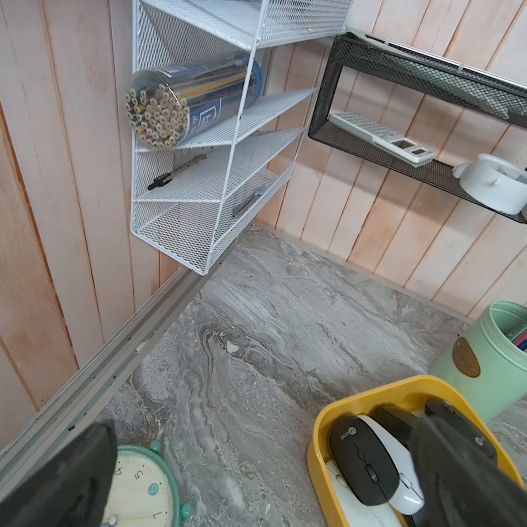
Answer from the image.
Query: Which way should the wrist shift in the image, left or right, to go from hovering above the white mouse @ (408, 500) to hovering above the clock @ (142, 500)?
Result: left
Query: If the image were mirrored left-to-right, which side would the clock @ (142, 500) be on relative to the white mouse @ (408, 500), right or left?
Result: right
